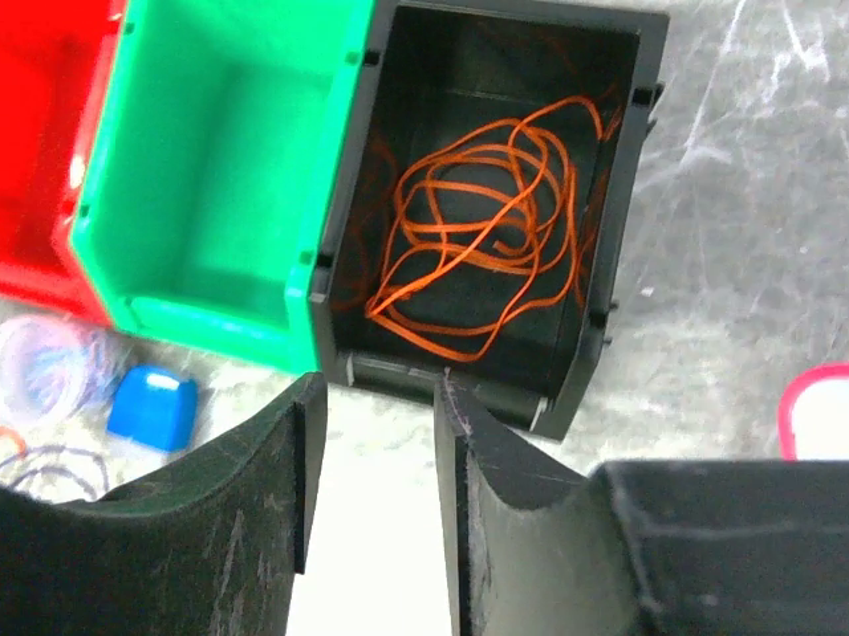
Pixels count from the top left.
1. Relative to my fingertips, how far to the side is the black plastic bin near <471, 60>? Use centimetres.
3.9 cm right
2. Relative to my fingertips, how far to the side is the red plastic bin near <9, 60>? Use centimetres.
22.6 cm left
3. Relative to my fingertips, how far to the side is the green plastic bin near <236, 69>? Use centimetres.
9.3 cm left
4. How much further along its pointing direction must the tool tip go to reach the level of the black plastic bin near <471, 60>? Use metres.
0.190 m
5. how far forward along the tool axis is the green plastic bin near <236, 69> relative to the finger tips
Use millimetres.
249 mm
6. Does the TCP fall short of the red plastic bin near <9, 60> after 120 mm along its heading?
yes
